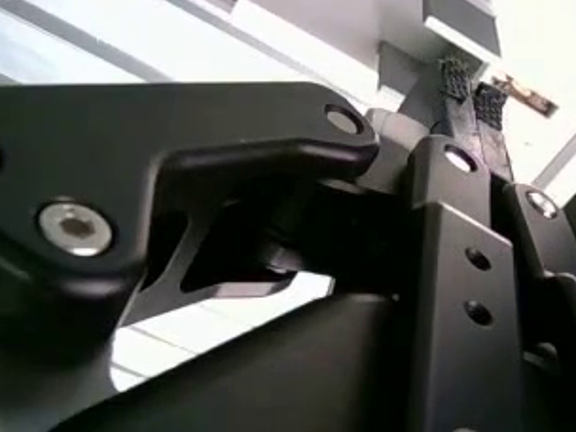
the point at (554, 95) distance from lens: 33 cm
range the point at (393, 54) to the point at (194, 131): 24 cm
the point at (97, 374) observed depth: 8 cm
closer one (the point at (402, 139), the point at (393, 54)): the point at (402, 139)
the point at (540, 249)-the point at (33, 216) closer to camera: the point at (33, 216)
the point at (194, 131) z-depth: 10 cm
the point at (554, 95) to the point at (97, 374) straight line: 30 cm
